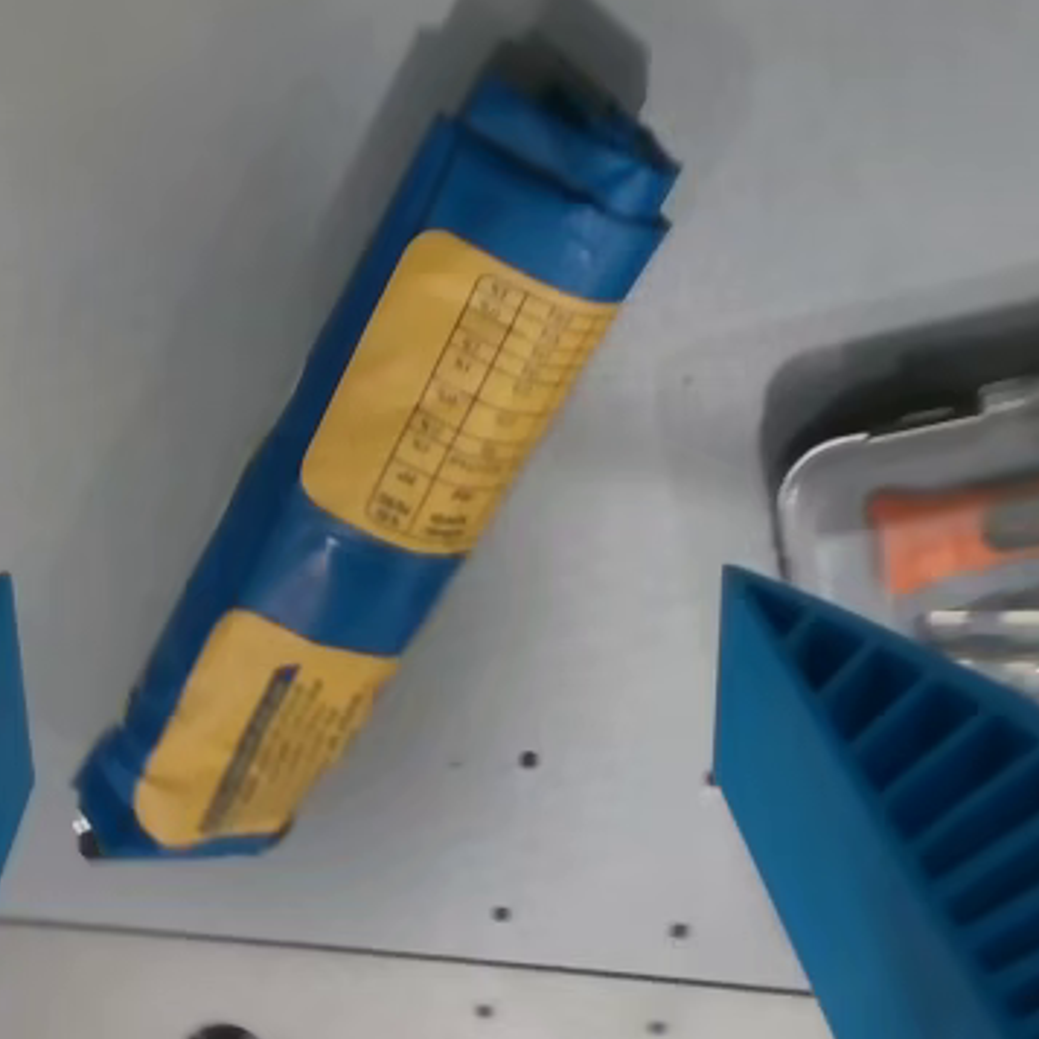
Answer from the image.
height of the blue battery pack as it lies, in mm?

30 mm

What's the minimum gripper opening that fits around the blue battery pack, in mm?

37 mm

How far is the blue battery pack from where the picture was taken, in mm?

262 mm

